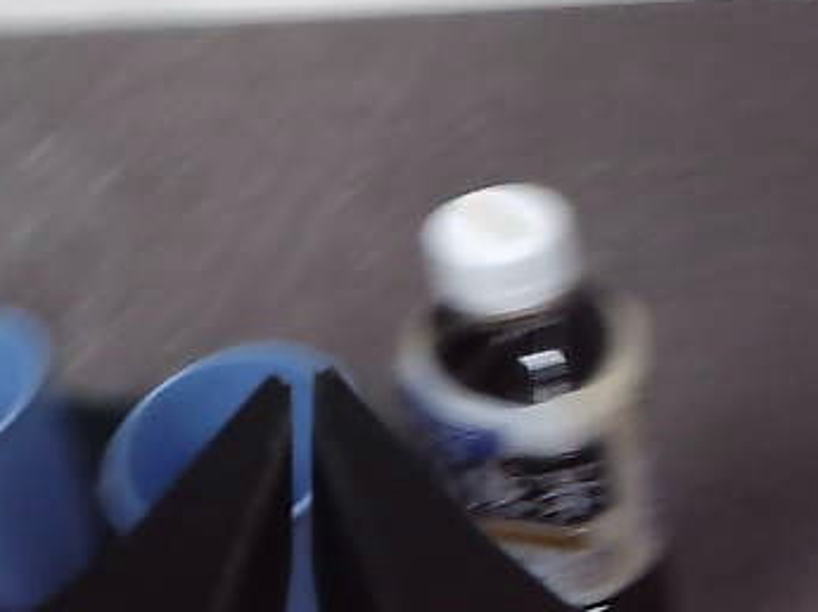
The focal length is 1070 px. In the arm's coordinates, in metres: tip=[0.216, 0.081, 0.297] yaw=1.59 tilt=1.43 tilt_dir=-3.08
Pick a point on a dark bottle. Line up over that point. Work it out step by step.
Dark bottle: pixel (527, 397)
Where the gripper would land: below the picture
Offset right in the picture ≈ 0.029 m
Offset up in the picture ≈ 0.094 m
Picture right, in the arm's axes = (cos(yaw), sin(yaw)) = (cos(1.59), sin(1.59)) = (-0.019, 1.000)
Picture up, in the arm's axes = (-sin(yaw), cos(yaw)) = (-1.000, -0.019)
Move = offset right * picture right + offset up * picture up = 0.029 * (-0.019, 1.000) + 0.094 * (-1.000, -0.019) = (-0.095, 0.027) m
Goal = tip + move = (0.216, 0.081) + (-0.095, 0.027) = (0.121, 0.108) m
Length of the move = sqrt((-0.095)^2 + 0.027^2) = 0.099 m
Lined up before moving (within 0.02 m)? 0.099 >= 0.02, so no
